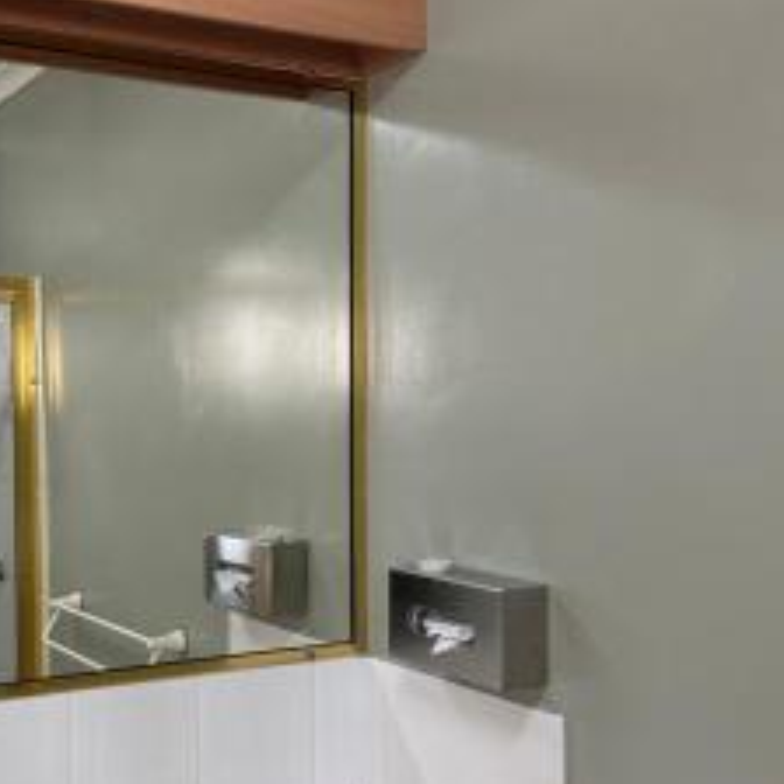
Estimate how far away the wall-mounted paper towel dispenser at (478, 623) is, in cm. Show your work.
Edge pixels: (388, 631), (550, 631)
Actual size ≈ 22.8 cm
Size in the image = 550 - 388 = 162 px
Focal length ≈ 1230 px
Distance = focal length · actual size / size in the image = 1230 · 22.8 / 162 = 173.1 cm
